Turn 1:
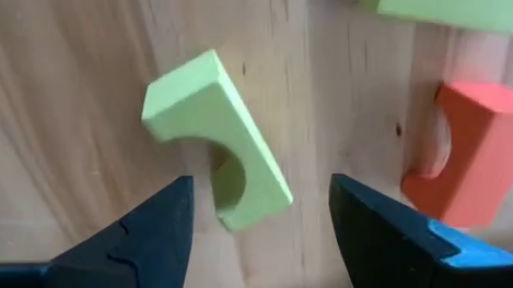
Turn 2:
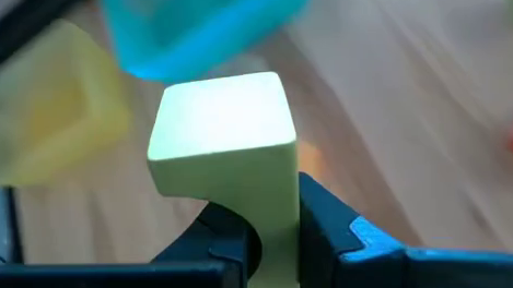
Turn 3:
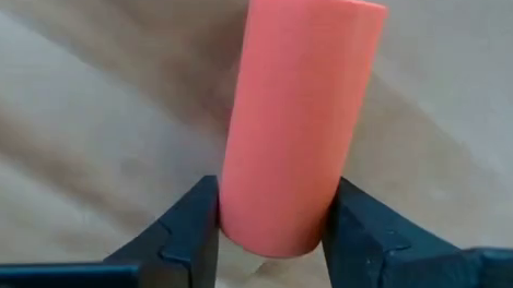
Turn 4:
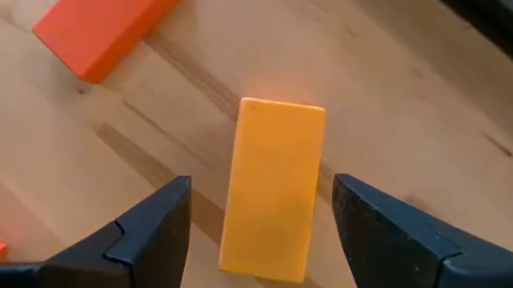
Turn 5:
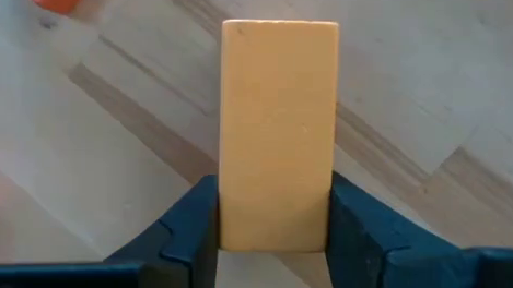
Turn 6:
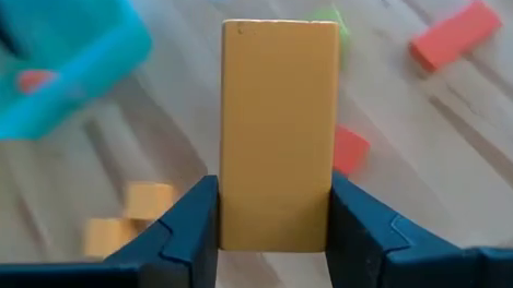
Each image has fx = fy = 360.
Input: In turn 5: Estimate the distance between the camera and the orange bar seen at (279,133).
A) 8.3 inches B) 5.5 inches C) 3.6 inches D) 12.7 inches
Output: C
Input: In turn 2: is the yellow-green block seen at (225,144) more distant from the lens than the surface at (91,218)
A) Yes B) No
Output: B
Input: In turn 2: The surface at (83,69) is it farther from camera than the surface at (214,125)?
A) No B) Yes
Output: B
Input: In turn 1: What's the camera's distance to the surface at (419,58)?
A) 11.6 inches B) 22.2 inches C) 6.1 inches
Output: C
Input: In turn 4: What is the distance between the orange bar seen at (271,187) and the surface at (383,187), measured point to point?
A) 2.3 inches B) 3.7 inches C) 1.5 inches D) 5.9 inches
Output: A
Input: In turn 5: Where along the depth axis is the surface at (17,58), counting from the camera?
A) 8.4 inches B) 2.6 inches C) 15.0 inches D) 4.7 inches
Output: D
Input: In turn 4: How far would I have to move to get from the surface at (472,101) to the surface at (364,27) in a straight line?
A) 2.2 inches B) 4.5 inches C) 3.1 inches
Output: A
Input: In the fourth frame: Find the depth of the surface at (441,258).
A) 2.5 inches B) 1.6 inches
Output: A
